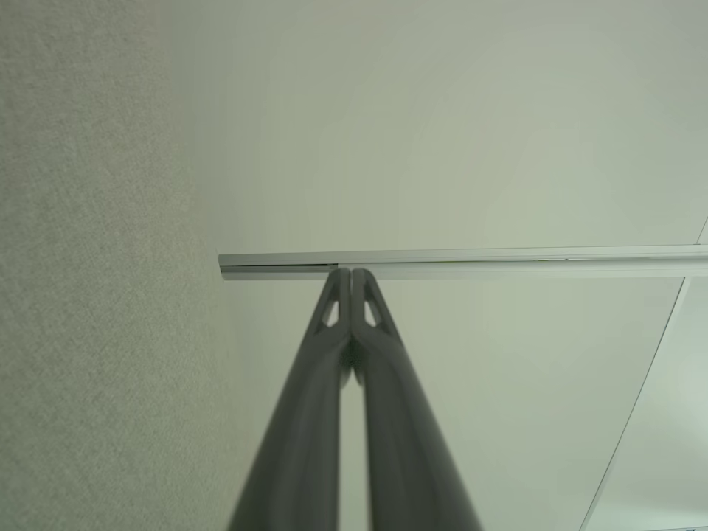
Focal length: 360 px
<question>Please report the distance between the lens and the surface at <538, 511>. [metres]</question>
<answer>1.039 metres</answer>
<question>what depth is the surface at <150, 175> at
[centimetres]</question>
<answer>26.5 centimetres</answer>
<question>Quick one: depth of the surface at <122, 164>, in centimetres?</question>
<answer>23.3 centimetres</answer>
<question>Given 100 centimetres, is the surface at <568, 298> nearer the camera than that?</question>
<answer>yes</answer>
